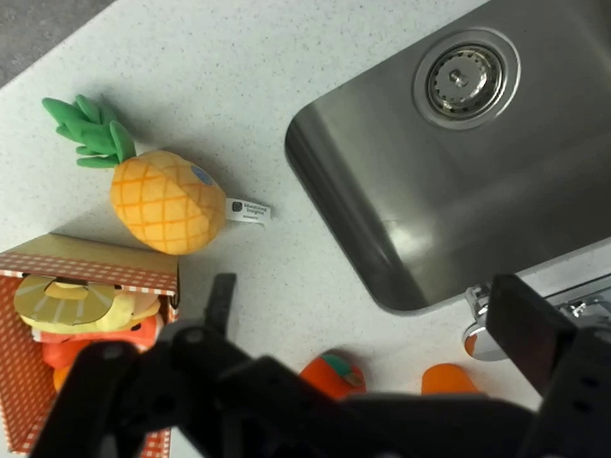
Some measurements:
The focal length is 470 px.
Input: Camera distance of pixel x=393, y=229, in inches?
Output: 23.6 inches
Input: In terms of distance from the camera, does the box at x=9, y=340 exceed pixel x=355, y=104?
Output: nope
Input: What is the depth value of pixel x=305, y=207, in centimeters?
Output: 45.4 centimeters
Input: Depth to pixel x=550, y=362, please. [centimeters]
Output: 13.1 centimeters
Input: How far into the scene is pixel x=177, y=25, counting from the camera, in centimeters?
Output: 37.3 centimeters
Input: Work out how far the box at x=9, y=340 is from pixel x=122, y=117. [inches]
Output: 9.7 inches
